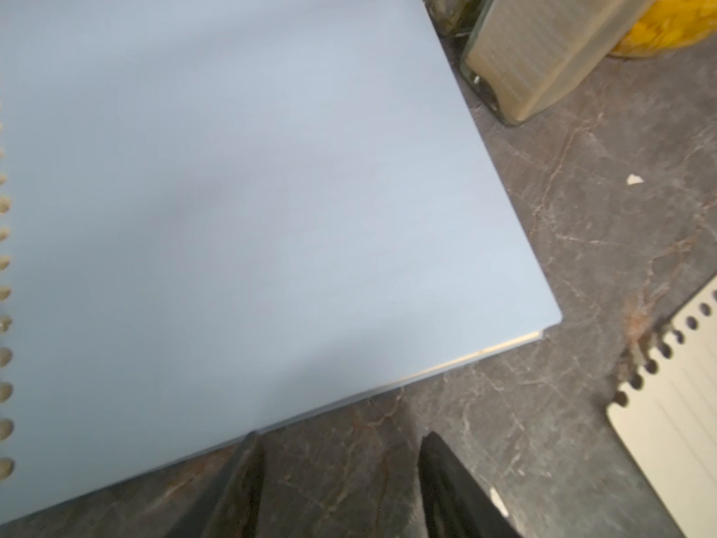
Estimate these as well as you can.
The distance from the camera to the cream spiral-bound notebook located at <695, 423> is 11 centimeters.
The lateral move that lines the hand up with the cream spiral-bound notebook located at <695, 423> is 13 centimeters to the right.
